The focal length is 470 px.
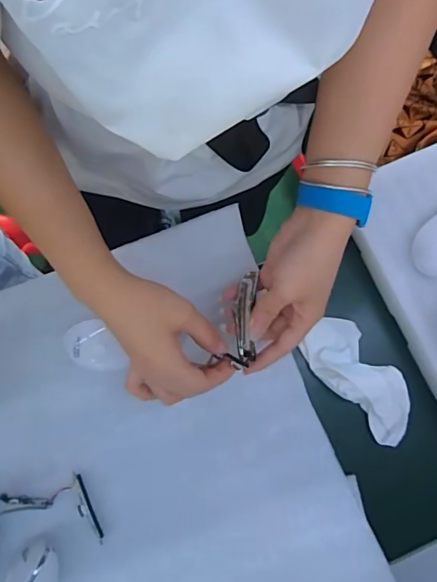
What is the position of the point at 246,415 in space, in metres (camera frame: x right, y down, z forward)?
(0.025, 0.115, 0.459)

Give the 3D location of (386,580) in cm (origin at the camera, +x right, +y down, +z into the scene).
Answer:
(13.2, 22.6, 40.5)

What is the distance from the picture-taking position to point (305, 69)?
243mm

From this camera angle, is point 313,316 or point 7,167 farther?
point 313,316

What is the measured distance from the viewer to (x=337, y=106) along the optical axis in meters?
0.35

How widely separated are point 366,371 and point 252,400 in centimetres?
11.1

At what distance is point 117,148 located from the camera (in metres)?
0.38

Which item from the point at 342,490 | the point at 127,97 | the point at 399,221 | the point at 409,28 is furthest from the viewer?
the point at 399,221

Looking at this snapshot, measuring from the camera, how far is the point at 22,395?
45.1 centimetres

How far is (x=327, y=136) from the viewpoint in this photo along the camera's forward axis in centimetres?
35.7

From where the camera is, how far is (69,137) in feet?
1.26

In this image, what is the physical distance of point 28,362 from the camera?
1.483ft

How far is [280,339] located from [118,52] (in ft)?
0.86

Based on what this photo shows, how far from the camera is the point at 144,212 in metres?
0.98

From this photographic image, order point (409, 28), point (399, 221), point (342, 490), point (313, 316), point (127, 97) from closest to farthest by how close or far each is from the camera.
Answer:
point (127, 97), point (409, 28), point (313, 316), point (342, 490), point (399, 221)

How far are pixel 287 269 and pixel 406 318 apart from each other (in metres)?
0.16

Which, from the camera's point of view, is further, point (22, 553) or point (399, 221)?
point (399, 221)

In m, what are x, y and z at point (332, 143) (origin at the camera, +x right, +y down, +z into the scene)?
(0.086, -0.113, 0.354)

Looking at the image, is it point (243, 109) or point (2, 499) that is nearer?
point (243, 109)

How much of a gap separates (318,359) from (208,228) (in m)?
0.17

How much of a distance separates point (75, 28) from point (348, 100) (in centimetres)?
21.5

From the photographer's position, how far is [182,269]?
0.47 m

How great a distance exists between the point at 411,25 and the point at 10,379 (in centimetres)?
44.0
